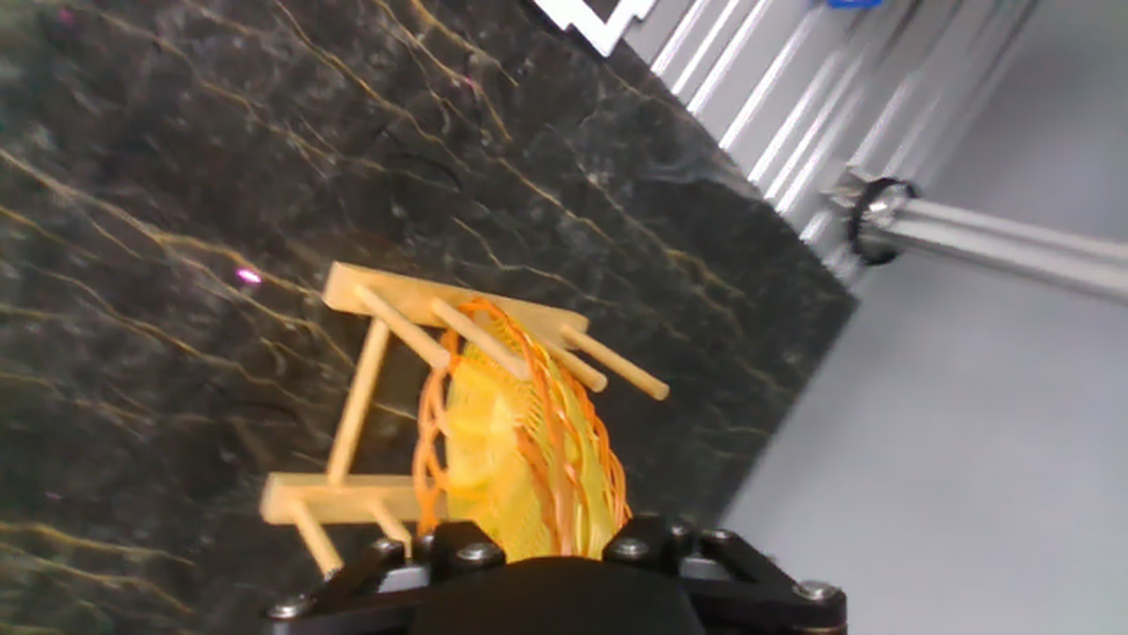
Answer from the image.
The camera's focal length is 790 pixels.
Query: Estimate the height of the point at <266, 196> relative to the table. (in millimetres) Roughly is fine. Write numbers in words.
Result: zero millimetres
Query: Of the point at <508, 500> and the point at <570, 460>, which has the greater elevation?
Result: the point at <570, 460>
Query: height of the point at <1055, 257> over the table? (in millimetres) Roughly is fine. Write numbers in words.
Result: one hundred fifty-four millimetres
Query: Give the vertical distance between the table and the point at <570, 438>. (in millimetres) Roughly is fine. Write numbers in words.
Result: one hundred fifty-two millimetres
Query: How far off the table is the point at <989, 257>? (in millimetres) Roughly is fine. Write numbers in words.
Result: one hundred fifteen millimetres
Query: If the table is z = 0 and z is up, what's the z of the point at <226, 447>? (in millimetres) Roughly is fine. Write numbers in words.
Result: zero millimetres
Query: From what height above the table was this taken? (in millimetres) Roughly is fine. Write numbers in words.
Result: three hundred seventy-nine millimetres
